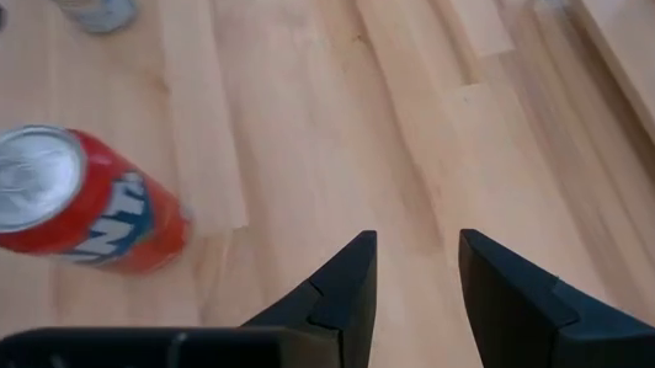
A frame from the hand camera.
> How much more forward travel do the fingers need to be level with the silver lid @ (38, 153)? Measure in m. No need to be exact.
0.08 m.
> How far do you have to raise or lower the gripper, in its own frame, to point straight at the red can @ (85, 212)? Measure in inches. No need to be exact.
1 in down.
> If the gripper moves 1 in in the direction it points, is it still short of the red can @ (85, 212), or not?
Yep.
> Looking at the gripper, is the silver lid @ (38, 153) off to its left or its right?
Left.
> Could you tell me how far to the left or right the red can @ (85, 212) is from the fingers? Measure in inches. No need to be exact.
6 in to the left.
